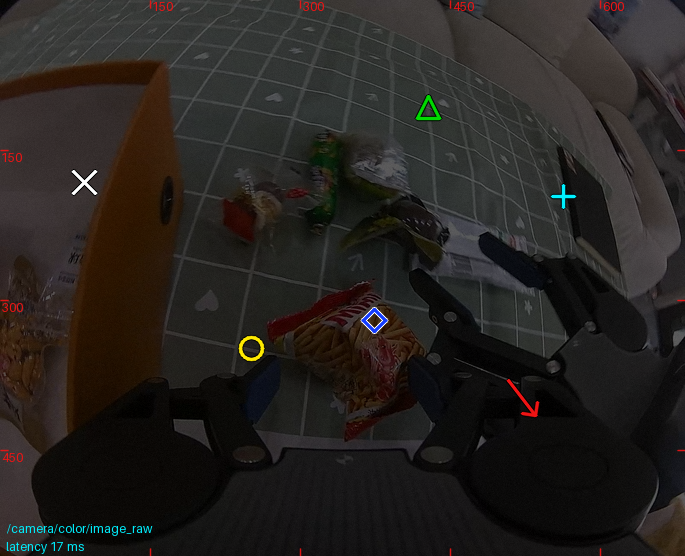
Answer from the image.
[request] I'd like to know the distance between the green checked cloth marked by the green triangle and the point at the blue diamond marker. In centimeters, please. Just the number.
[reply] 29.2
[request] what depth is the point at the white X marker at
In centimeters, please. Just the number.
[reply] 15.3
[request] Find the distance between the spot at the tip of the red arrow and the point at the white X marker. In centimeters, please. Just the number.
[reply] 26.0
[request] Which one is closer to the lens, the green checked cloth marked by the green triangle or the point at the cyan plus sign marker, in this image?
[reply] green checked cloth marked by the green triangle
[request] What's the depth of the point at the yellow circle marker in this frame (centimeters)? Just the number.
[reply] 18.8
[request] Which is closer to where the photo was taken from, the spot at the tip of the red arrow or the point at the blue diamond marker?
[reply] spot at the tip of the red arrow
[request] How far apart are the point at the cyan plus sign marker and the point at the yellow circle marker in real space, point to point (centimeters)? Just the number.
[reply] 46.0
